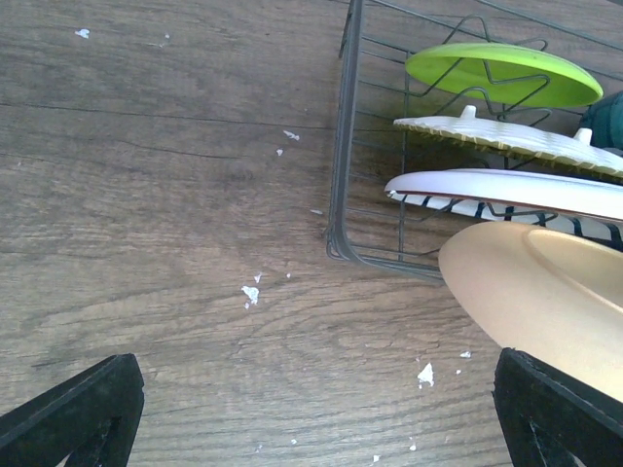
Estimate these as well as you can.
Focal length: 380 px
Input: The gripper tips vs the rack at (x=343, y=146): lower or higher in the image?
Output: lower
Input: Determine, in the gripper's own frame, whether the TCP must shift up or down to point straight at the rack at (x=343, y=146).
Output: up
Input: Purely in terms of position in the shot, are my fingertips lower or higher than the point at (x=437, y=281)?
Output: lower
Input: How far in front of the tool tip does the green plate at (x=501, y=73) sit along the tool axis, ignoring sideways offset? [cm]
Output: 24.9 cm
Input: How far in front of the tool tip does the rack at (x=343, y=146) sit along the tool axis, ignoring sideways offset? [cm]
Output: 15.4 cm
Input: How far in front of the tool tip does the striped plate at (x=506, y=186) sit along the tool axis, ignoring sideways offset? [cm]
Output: 10.1 cm
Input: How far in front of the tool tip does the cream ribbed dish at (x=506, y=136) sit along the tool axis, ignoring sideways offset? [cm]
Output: 14.5 cm
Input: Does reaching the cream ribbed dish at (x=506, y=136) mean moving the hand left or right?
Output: right
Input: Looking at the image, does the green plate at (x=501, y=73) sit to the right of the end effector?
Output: yes
